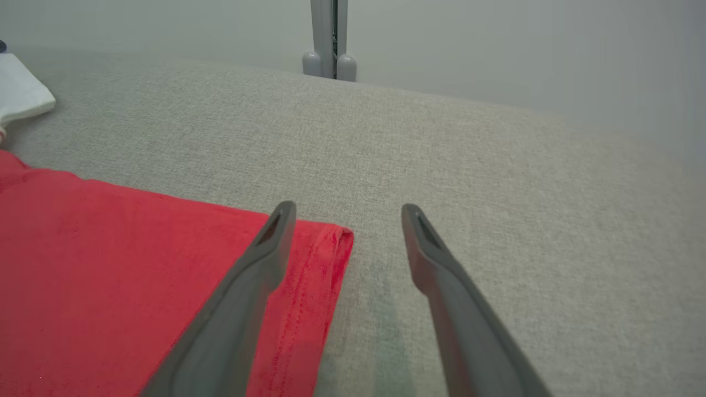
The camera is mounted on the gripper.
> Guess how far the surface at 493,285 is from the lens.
5.7 inches
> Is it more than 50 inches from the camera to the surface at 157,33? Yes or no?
No
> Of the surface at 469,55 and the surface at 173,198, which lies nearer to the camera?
The surface at 173,198
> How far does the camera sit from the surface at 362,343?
5.0 inches
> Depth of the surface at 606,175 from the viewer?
8.1 inches
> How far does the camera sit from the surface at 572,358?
5.0 inches
